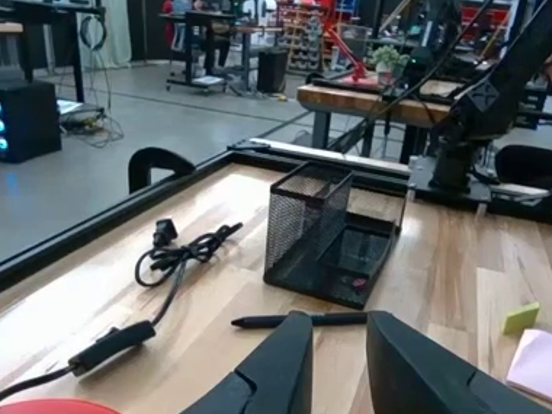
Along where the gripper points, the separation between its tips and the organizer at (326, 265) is fourteen inches.
